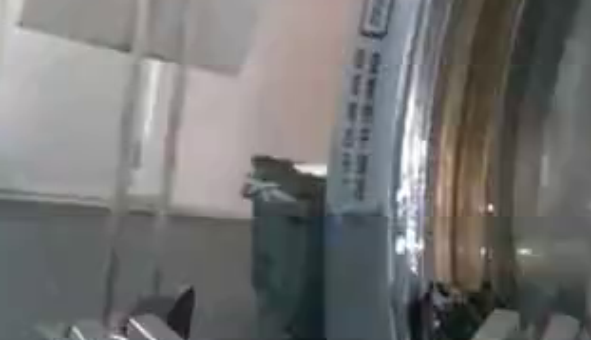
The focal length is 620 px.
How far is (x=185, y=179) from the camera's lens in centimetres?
282.1

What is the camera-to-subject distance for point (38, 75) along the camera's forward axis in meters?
2.729

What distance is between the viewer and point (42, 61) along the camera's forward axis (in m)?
2.724

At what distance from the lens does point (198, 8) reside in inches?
54.99

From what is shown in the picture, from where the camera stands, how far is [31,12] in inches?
46.34

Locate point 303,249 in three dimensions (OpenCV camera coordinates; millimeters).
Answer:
(18, 192, 1518)

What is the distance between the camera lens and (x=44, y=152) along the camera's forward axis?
2.783 m

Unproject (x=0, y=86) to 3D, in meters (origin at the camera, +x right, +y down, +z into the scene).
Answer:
(-1.286, -0.365, 2.661)

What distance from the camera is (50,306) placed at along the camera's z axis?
151.3 centimetres

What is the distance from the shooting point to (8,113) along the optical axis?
2.697 metres

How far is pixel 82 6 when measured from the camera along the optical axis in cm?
123.9
